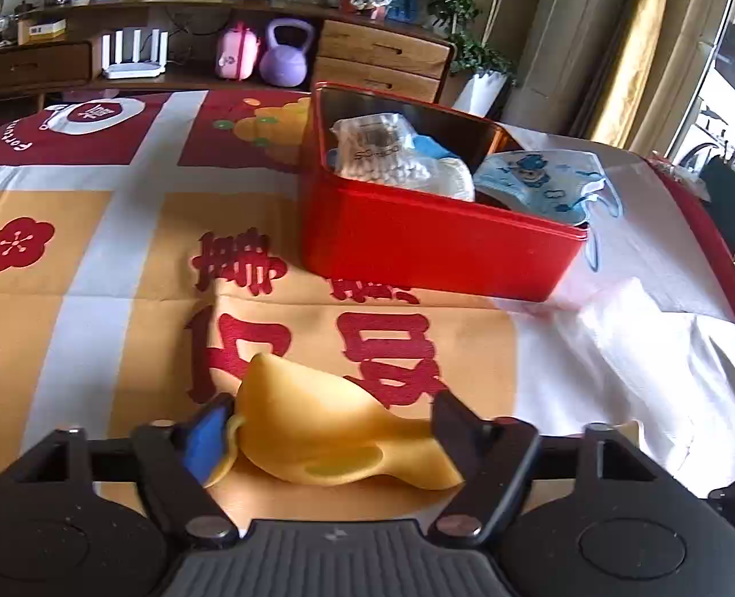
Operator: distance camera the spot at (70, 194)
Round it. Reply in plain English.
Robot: The camera sees the spot at (70, 194) at a depth of 0.24 meters.
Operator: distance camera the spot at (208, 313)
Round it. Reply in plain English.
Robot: The camera sees the spot at (208, 313) at a depth of 0.19 meters.
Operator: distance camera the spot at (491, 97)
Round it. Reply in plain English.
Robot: The camera sees the spot at (491, 97) at a depth of 1.65 meters.
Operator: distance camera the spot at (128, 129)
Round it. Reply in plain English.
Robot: The camera sees the spot at (128, 129) at a depth of 0.32 meters.
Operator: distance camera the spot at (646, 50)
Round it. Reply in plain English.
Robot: The camera sees the spot at (646, 50) at a depth of 1.22 meters.
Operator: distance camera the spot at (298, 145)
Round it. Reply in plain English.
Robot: The camera sees the spot at (298, 145) at a depth of 0.36 meters.
